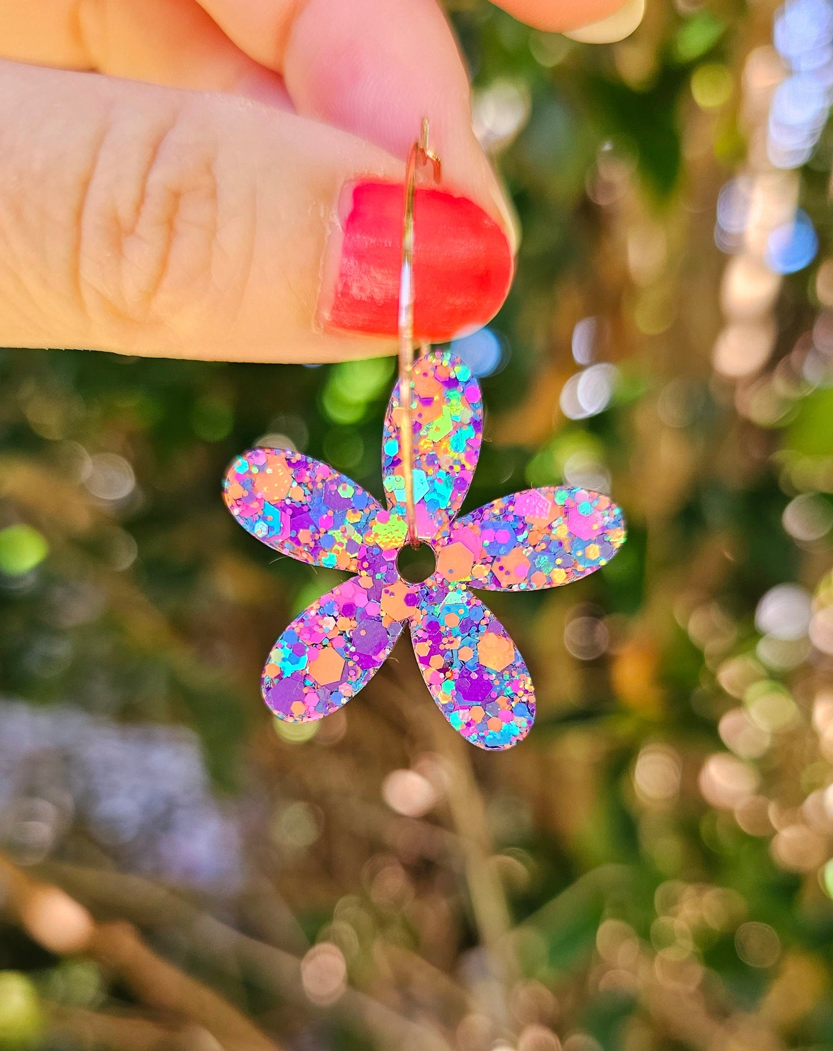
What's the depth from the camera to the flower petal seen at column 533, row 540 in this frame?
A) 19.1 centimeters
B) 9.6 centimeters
B
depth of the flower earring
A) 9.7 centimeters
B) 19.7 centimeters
A
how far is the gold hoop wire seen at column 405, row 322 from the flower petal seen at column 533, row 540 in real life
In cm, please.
2.0 centimeters.
